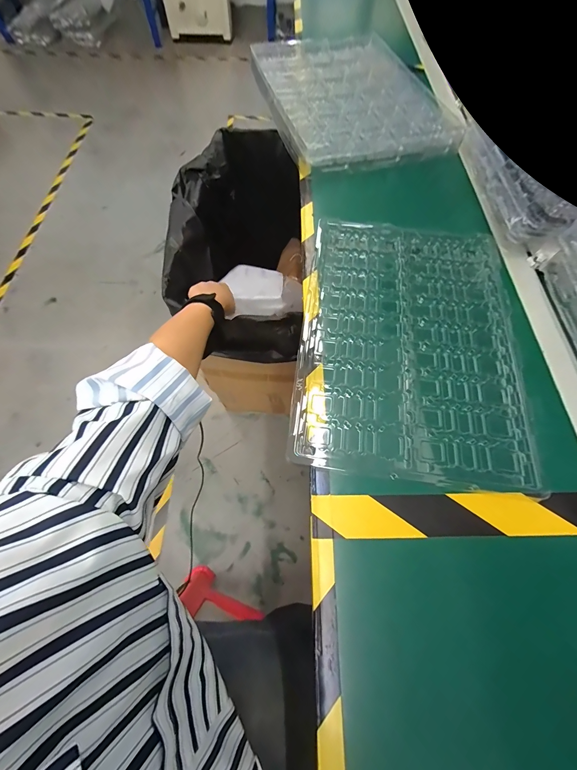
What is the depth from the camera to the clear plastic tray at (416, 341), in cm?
37.2
